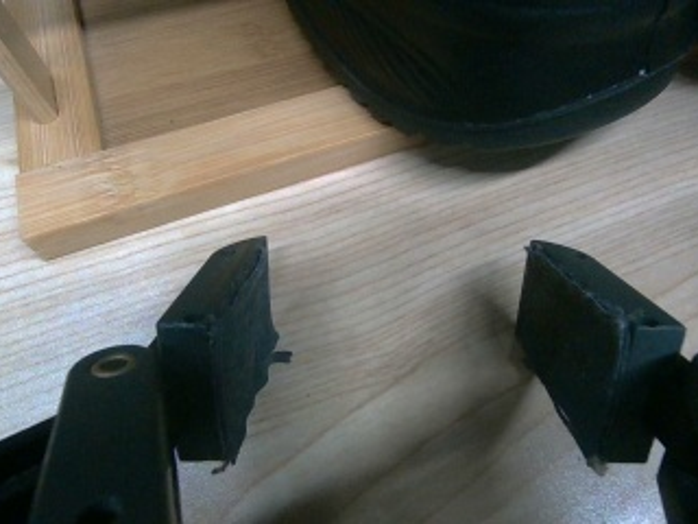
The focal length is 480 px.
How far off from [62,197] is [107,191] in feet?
0.034

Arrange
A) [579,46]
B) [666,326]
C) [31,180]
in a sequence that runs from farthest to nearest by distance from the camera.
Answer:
1. [31,180]
2. [579,46]
3. [666,326]

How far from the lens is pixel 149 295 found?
11.1 cm

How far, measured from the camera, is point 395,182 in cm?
12.7

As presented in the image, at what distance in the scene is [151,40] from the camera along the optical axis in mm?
147

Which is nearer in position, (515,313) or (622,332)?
(622,332)

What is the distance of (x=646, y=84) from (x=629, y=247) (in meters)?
0.040

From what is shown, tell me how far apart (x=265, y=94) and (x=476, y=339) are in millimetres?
89

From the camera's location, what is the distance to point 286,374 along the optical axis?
0.102m

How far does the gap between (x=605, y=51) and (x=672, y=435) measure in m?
0.071

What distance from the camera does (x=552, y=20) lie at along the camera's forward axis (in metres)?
0.086

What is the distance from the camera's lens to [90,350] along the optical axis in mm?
104

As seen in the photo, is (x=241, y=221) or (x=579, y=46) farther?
(x=241, y=221)

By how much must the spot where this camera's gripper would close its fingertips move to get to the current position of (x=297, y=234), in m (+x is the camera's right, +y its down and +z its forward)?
(-0.024, -0.014, 0.006)

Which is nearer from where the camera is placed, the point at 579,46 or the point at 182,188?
the point at 579,46

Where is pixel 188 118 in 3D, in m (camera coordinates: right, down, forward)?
(-0.044, -0.040, 0.131)

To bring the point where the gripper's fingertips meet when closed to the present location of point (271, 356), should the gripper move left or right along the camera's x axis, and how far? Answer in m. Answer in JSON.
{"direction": "left", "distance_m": 0.027}

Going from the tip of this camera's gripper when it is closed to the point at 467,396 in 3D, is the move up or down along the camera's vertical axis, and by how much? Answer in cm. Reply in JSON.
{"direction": "down", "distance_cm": 2.1}

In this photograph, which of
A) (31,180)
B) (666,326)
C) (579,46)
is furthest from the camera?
(31,180)

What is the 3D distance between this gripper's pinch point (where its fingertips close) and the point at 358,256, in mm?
12

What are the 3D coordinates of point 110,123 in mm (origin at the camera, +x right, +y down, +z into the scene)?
(-65, -38, 130)

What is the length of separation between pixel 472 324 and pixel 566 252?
30 millimetres

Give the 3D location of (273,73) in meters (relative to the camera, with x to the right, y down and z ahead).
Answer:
(-0.022, -0.056, 0.140)

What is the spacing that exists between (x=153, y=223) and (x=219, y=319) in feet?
0.210

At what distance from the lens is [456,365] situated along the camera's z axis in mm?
103

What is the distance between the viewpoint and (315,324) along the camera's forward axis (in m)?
0.107

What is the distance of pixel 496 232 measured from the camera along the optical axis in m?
0.120
